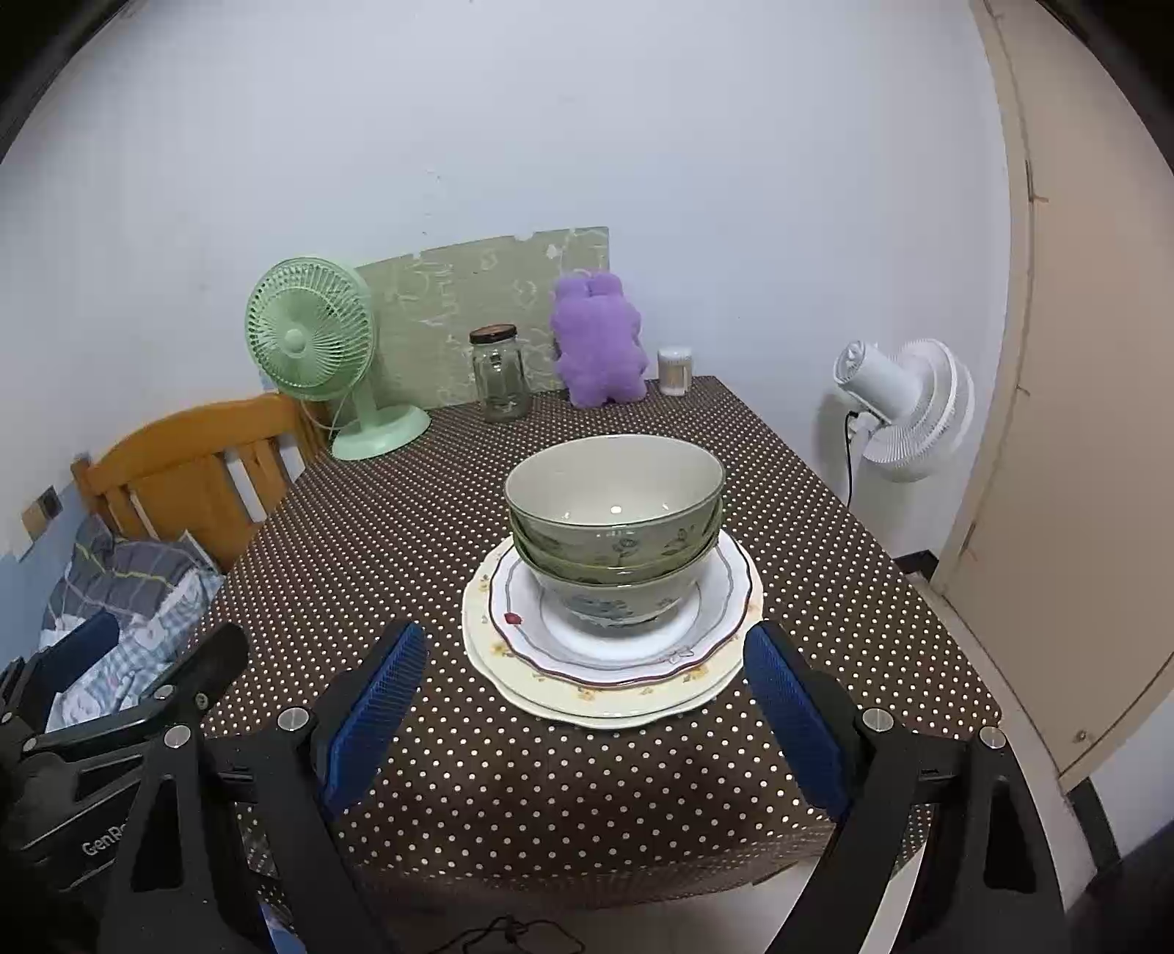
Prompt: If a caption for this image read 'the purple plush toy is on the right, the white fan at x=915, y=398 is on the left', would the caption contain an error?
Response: yes

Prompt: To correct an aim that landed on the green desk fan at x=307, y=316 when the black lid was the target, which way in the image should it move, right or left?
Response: right

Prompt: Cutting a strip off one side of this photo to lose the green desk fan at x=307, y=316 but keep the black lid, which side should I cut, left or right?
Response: left

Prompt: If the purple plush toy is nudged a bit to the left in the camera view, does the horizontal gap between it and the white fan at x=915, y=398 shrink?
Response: no

